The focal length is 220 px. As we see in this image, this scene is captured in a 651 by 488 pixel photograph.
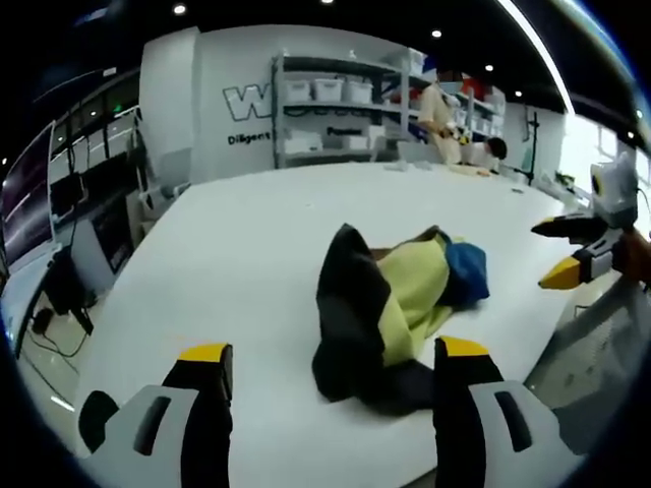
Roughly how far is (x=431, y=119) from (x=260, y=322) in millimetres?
1733

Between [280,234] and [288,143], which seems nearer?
[280,234]

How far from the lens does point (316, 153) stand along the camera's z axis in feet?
6.946

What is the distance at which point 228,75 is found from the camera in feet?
5.874

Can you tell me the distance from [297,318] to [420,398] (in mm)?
166

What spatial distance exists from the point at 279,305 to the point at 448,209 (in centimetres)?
54.3

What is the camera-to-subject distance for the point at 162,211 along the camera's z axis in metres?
1.603

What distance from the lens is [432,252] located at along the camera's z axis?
0.778 feet

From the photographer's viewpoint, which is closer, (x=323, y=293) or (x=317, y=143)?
(x=323, y=293)

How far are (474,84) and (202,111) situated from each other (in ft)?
16.610

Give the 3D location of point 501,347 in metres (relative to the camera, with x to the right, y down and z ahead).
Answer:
(0.212, 0.128, 0.180)

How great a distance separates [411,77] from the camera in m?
2.038

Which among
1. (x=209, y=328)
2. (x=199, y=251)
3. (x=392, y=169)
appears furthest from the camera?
(x=392, y=169)

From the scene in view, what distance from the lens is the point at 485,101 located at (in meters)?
3.087

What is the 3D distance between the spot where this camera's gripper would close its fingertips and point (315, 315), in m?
0.134

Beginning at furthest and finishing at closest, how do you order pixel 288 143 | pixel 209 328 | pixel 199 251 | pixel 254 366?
1. pixel 288 143
2. pixel 199 251
3. pixel 209 328
4. pixel 254 366

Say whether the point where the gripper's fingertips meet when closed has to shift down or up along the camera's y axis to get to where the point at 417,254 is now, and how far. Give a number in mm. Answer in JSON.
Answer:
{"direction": "up", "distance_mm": 37}

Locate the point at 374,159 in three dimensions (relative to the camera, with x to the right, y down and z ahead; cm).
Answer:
(41.5, -78.8, 188.1)

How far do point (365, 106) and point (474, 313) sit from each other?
2.402 m

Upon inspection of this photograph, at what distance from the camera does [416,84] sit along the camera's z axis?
231.5cm

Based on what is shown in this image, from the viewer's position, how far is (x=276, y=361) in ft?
0.642

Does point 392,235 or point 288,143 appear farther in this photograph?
point 288,143

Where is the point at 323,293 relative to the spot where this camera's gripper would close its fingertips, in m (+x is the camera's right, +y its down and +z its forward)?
(-0.003, -0.005, 0.072)

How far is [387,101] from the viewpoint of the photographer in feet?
7.329

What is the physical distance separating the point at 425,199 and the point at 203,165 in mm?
2537

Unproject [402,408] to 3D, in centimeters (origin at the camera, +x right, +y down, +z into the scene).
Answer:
(6.5, 14.9, 14.6)

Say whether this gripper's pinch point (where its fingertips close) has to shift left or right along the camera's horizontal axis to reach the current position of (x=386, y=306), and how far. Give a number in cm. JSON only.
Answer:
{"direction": "right", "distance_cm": 5.4}
